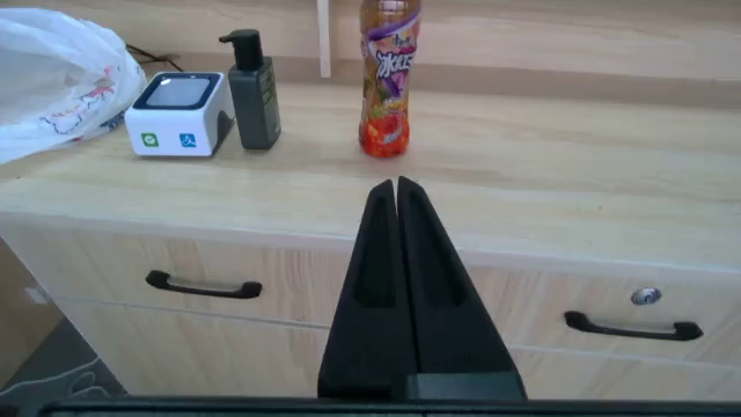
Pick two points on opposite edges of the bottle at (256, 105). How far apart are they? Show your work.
Actual span ~ 13.4 cm
Opposite edges: (241, 30), (266, 149)
Span in the image = sqrt((266 - 241)**2 + (149 - 30)**2) = 122 px
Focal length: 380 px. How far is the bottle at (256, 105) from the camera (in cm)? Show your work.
Distance from the camera = focal length * actual span / span in the image = 380 * 13.4 / 122 = 41.7 cm
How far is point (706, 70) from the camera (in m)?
0.68
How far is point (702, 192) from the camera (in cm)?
41.8
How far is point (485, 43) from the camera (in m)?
0.69
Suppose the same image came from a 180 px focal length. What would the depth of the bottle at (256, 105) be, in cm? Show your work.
Distance from the camera = focal length * actual span / span in the image = 180 * 13.4 / 122 = 19.8 cm
